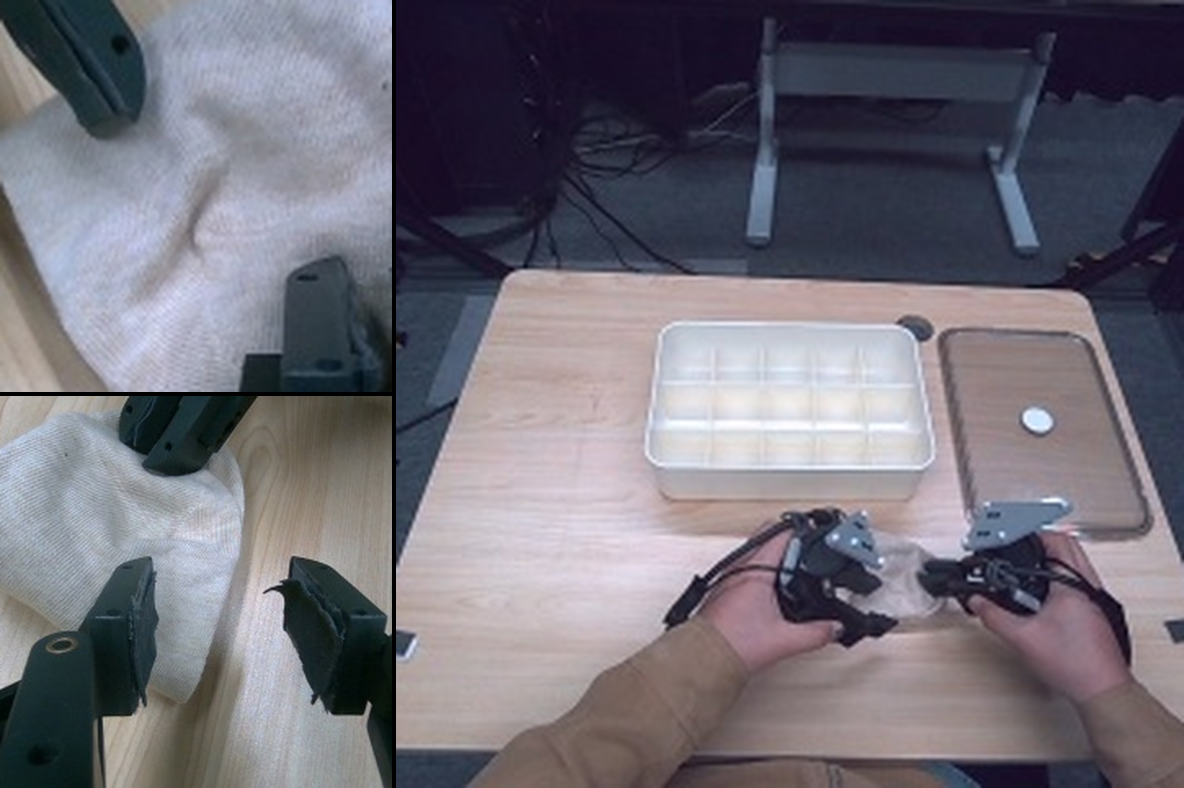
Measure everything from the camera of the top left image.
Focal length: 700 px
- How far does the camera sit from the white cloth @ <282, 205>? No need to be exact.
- 99 millimetres.
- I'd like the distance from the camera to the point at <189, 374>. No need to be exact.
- 93 millimetres.
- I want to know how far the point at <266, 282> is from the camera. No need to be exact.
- 94 millimetres.
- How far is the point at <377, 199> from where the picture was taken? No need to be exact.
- 89 millimetres.
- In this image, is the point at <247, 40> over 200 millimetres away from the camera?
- No.
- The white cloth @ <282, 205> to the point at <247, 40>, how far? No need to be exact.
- 24 millimetres.
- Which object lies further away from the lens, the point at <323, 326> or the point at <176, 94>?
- The point at <176, 94>.
